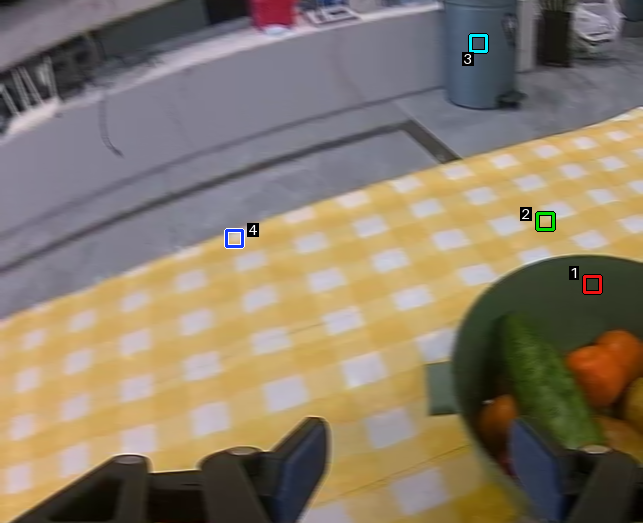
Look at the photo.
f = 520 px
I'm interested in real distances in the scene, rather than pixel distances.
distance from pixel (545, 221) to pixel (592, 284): 0.172m.
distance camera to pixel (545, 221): 0.493m.
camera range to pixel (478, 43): 1.490m.
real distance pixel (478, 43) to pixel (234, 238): 1.274m.
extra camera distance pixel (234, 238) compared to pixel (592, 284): 0.228m.
